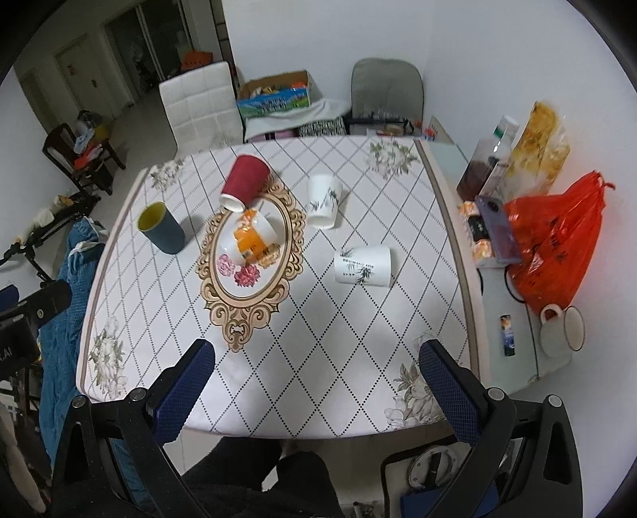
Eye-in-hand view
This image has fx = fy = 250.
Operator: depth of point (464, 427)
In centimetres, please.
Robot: Along the camera's viewing axis, point (464, 427) is 6.2 centimeters out.
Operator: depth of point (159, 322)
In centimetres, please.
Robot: Along the camera's viewing axis, point (159, 322) is 41.5 centimeters out.
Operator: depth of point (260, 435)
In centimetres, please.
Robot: Along the camera's viewing axis, point (260, 435) is 32.8 centimeters out.
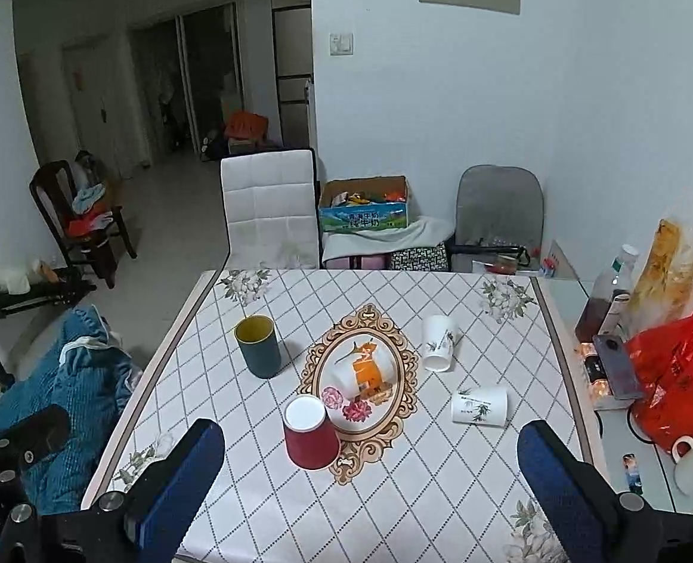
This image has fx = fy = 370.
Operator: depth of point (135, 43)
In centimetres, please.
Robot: Along the camera's viewing axis, point (135, 43) is 343.0 centimeters out.
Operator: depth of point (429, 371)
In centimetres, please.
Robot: Along the camera's viewing axis, point (429, 371) is 66.5 centimeters out.
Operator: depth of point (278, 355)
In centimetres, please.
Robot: Along the camera's viewing axis, point (278, 355) is 66.5 centimeters out.
